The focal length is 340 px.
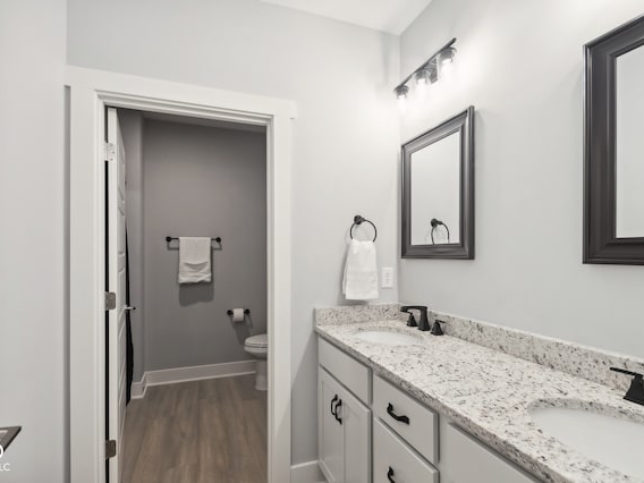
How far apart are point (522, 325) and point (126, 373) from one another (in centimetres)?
254

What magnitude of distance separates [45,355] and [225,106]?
1.32 m

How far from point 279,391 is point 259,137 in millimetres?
2613

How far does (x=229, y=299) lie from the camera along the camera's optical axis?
3367mm

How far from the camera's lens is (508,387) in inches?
39.7

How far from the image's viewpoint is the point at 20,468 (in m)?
1.01

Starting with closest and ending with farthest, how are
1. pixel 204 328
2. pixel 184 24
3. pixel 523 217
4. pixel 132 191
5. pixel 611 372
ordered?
pixel 611 372
pixel 523 217
pixel 184 24
pixel 132 191
pixel 204 328

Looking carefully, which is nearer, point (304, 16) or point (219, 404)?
point (304, 16)

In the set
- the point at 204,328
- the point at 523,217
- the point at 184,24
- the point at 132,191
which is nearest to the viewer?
the point at 523,217

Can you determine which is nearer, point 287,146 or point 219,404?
point 287,146

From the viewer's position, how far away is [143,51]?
155 centimetres

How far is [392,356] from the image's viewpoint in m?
1.29

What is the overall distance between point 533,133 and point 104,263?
1903 millimetres

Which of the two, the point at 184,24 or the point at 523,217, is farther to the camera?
the point at 184,24

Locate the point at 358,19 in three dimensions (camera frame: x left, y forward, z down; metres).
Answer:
(-0.21, 1.93, -1.26)

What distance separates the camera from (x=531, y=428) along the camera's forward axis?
778mm

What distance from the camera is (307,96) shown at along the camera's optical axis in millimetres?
1850

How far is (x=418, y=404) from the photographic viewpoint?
3.36ft

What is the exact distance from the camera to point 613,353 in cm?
104

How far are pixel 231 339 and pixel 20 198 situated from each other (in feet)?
8.46

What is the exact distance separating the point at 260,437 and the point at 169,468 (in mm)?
585

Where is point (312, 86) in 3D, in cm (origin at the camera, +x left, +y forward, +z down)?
(6, 186, -86)

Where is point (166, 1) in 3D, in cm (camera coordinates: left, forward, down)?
(75, 158, -116)
